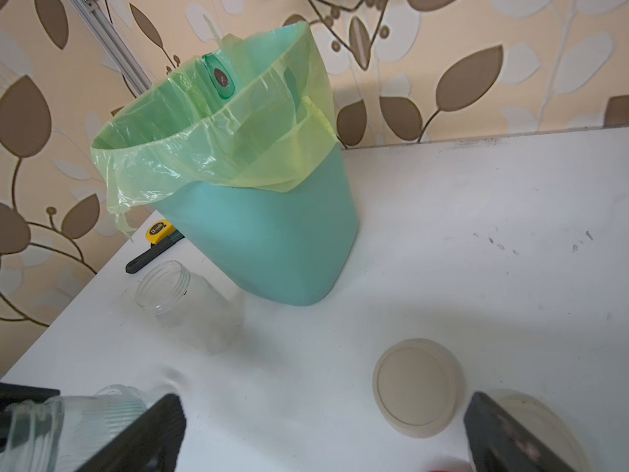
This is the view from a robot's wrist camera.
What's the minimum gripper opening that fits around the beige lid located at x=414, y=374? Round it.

approximately 8 centimeters

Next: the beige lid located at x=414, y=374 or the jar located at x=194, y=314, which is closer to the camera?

the beige lid

